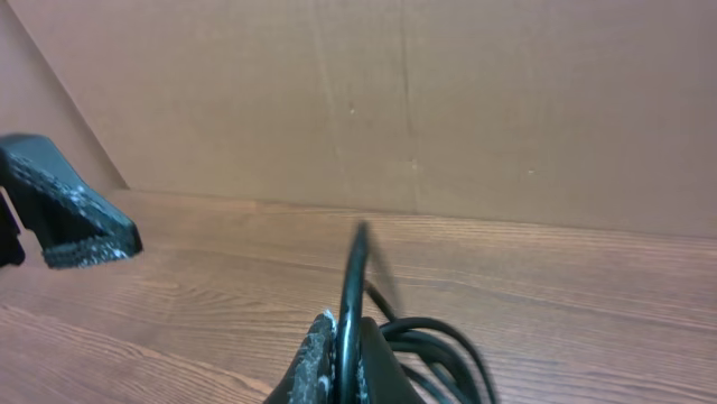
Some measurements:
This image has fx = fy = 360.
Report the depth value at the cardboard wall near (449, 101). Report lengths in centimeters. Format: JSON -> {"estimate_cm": 56.8}
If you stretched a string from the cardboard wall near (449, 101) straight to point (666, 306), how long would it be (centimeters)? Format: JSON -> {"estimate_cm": 41.5}
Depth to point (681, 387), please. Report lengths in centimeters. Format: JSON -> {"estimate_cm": 41.5}
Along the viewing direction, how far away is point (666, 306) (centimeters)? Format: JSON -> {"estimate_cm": 49.0}
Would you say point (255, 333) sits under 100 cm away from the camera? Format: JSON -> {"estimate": true}
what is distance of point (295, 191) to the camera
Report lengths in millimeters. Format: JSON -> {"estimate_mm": 812}
